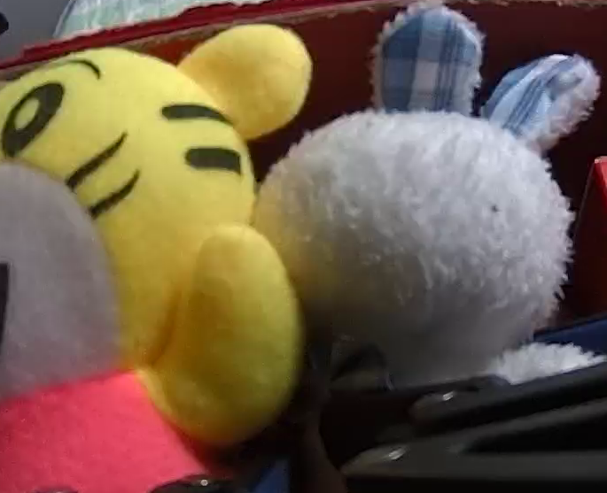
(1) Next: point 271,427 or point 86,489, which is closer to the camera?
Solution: point 86,489
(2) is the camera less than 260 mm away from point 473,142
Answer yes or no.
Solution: yes
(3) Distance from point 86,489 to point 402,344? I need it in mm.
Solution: approximately 69 mm
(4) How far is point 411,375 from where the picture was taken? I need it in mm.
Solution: approximately 130 mm
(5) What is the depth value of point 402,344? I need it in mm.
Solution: approximately 129 mm
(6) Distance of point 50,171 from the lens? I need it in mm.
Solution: approximately 129 mm
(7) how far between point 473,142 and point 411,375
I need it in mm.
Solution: approximately 49 mm
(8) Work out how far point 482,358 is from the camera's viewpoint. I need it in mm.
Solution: approximately 129 mm
